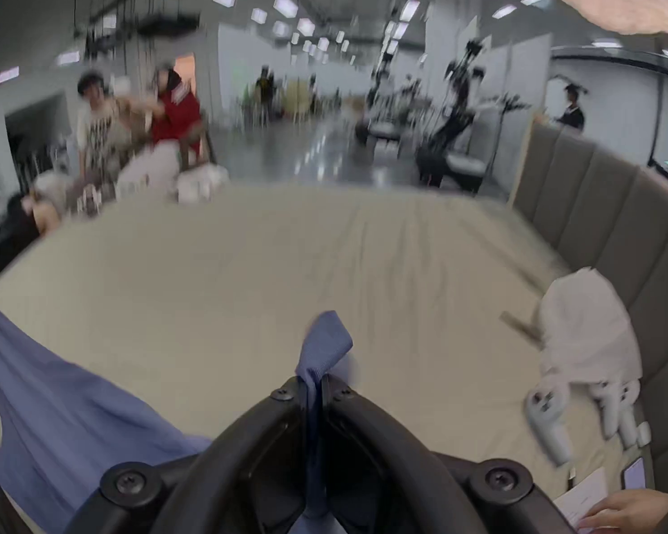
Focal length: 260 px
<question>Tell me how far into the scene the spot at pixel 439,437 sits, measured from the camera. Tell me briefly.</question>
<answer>25.3 centimeters, roughly.</answer>
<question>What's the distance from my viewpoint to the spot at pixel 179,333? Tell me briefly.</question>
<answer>Roughly 35.7 centimeters from the viewpoint.</answer>
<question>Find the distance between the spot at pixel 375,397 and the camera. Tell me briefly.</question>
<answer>About 30.0 centimeters.</answer>
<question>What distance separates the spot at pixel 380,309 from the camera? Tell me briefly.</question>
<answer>About 42.2 centimeters.</answer>
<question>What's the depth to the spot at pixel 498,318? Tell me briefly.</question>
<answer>The depth is 40.3 centimeters.</answer>
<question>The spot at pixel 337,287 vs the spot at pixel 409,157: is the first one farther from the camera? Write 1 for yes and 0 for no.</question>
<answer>0</answer>
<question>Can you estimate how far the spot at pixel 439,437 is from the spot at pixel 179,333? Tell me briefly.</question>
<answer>Looks like 40.9 centimeters.</answer>
